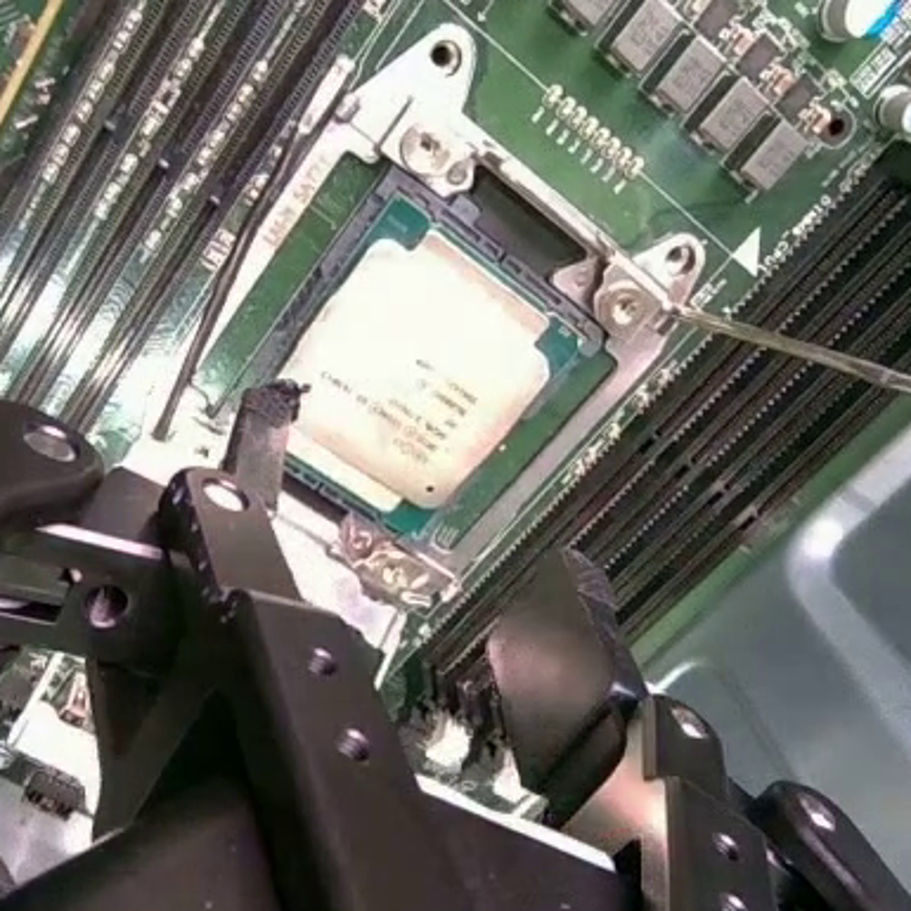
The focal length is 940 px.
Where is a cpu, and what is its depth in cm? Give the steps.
Pixel: (422, 398)
Edges: (334, 479), (492, 274)
Size in the image = sqrt((492 - 334)^2 + (479 - 274)^2) = 259 px
Actual size ≈ 4.8 cm
Depth = focal length * actual size / size in the image = 940 * 4.8 / 259 = 17.4 cm
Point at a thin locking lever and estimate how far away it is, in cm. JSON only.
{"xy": [848, 365], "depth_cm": 13.2}
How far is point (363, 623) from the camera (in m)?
0.196
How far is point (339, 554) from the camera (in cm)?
19.5
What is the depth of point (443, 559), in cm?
20.3
